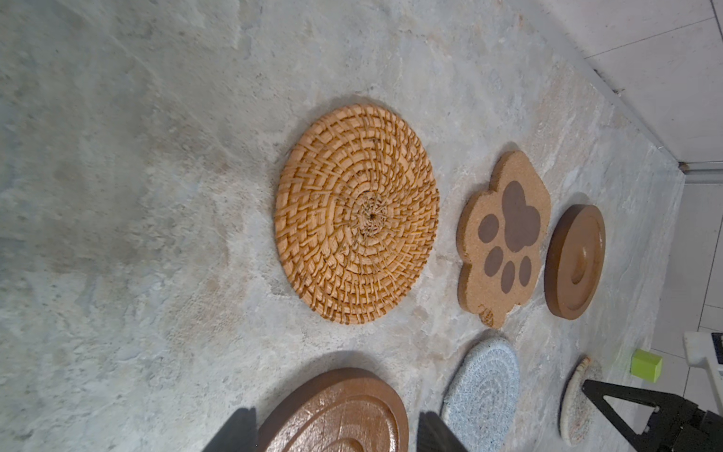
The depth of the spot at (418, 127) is 19.4 centimetres.
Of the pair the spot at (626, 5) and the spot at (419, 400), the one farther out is the spot at (626, 5).
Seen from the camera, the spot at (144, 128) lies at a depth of 11.0 centimetres.
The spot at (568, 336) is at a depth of 37.4 centimetres.
